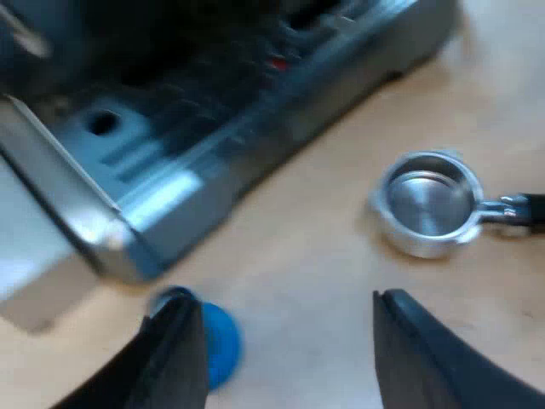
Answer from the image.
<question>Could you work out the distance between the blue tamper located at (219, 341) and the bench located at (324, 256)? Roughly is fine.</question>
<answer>About 87mm.</answer>
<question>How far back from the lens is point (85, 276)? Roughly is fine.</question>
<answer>About 303mm.</answer>
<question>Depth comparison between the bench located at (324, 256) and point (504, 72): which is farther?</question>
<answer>Point (504, 72).</answer>
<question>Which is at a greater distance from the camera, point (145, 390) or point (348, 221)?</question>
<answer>Point (348, 221).</answer>
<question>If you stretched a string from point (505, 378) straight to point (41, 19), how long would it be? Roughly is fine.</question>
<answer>About 313mm.</answer>
